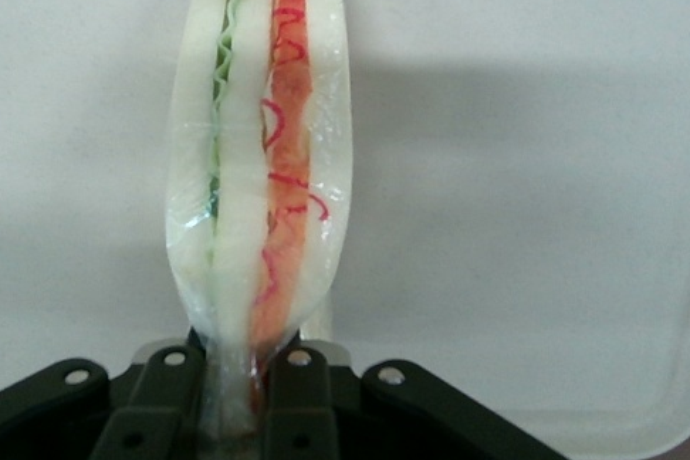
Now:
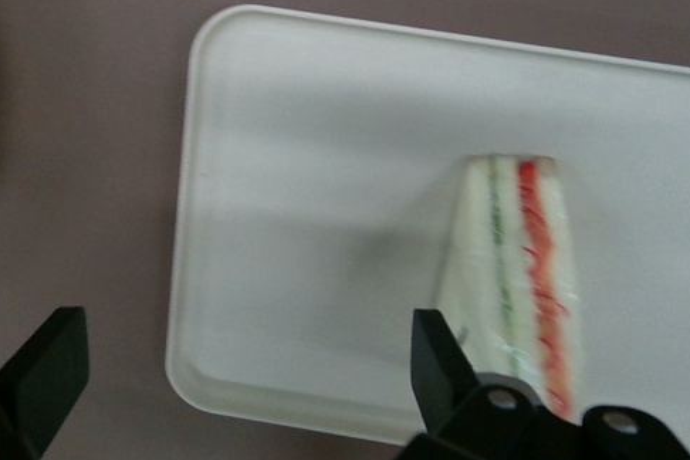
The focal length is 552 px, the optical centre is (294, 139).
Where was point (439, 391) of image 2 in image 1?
on the gripper
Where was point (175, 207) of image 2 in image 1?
out of view
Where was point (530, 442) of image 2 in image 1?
on the gripper
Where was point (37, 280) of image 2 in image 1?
out of view
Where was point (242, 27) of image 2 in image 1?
out of view
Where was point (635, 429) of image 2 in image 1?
on the gripper
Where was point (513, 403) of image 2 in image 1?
on the gripper
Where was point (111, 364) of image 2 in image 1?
out of view
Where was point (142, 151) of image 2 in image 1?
out of view
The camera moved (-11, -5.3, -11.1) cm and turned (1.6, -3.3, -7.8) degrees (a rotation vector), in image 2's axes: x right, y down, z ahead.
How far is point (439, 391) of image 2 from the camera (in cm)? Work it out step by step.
Same point in image 1: it moves with the camera, so can't triangulate
Depth by eye ≈ 11.8 cm
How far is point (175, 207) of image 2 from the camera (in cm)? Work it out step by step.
Same point in image 1: out of view, so can't triangulate
Depth by eye ≈ 34.1 cm
